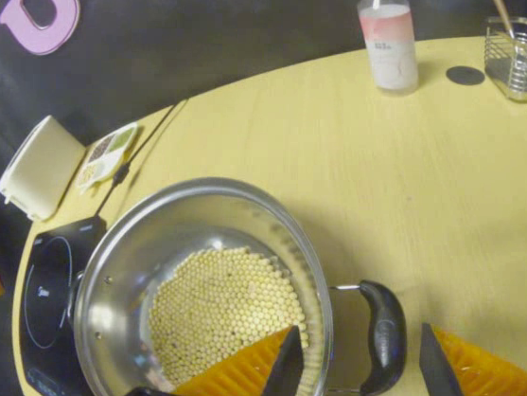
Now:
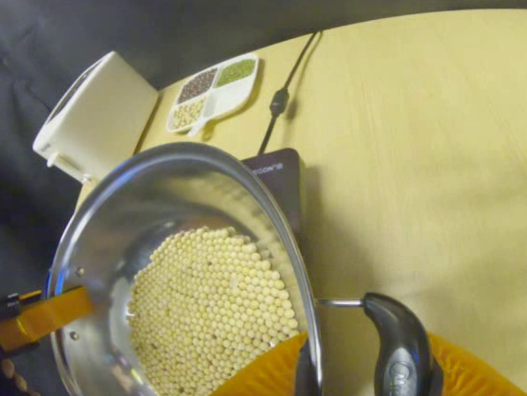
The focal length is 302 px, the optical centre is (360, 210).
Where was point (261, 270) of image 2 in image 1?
[274, 278]
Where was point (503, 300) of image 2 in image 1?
[477, 299]
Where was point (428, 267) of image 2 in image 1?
[413, 274]
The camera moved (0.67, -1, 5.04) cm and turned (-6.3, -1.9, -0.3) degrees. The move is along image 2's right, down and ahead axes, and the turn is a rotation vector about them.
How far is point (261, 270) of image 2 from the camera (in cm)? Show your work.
Same point in image 1: (274, 278)
Lens distortion: too large to triangulate
Depth by eye ≈ 20.0 cm
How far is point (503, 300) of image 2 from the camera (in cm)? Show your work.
Same point in image 1: (477, 299)
Lens distortion: too large to triangulate
Depth by eye ≈ 17.7 cm
